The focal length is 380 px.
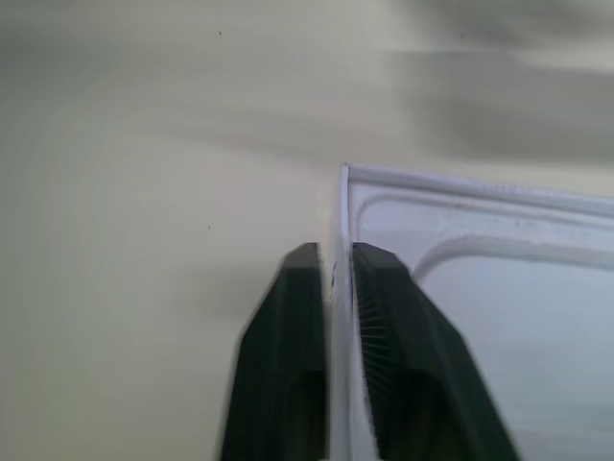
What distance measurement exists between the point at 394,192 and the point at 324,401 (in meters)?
0.073

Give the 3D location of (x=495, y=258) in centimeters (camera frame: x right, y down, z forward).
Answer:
(5.9, 0.9, 11.5)

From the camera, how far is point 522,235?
0.389 feet

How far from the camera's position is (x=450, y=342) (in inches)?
2.59

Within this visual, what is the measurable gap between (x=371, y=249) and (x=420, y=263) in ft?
0.098

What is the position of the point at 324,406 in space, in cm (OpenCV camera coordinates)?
(0.4, 3.0, 6.5)

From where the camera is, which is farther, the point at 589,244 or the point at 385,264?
the point at 589,244

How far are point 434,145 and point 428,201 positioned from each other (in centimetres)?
4.9

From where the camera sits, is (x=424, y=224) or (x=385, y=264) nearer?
(x=385, y=264)

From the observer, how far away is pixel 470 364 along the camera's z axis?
63 mm

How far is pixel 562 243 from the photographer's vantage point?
0.120 m

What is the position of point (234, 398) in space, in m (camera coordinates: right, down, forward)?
(-0.011, 0.027, 0.061)

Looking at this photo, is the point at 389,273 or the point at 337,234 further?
the point at 337,234

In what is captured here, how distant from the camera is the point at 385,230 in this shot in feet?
0.371

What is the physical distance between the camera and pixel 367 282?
0.077 m

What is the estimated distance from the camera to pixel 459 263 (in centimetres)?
11.3

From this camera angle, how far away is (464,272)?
0.112 m

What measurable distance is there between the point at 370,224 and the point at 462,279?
3.1 cm

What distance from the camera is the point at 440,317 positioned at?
6.9 cm

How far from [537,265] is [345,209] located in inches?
2.43
